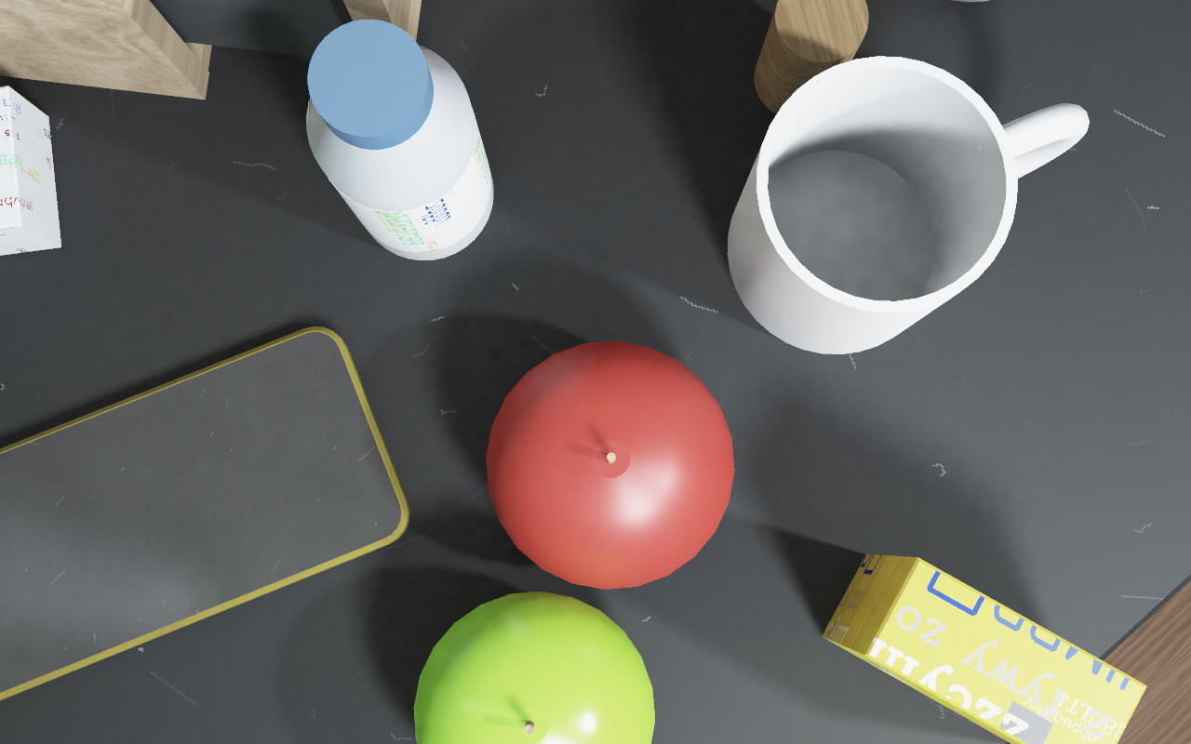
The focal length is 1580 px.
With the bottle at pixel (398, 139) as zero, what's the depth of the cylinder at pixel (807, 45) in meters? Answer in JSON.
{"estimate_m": 0.064}
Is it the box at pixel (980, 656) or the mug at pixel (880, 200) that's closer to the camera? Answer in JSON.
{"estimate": "box"}
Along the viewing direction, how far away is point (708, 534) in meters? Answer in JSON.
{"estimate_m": 0.468}
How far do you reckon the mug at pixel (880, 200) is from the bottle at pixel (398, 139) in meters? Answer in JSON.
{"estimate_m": 0.186}
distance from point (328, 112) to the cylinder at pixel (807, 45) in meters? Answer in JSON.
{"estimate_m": 0.150}
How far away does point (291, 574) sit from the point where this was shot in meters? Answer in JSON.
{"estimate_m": 0.502}
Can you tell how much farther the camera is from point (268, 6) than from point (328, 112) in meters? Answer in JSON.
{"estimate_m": 0.079}
